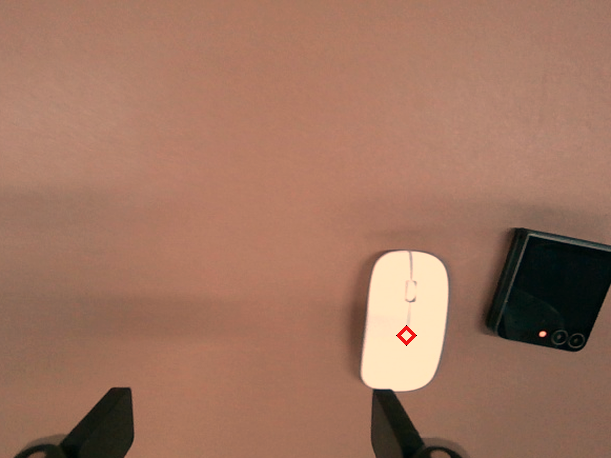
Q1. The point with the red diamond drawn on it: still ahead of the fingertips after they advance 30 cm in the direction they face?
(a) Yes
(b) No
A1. b

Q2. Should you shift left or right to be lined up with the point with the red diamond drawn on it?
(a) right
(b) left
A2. a

